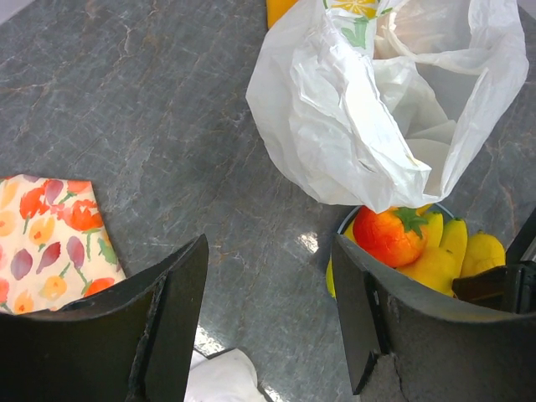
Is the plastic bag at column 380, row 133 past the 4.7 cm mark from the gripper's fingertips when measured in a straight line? yes
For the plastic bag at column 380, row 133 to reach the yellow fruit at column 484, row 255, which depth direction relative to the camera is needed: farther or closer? farther
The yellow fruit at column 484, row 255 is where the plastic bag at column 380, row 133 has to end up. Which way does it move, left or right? right
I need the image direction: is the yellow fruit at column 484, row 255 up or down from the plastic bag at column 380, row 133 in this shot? down
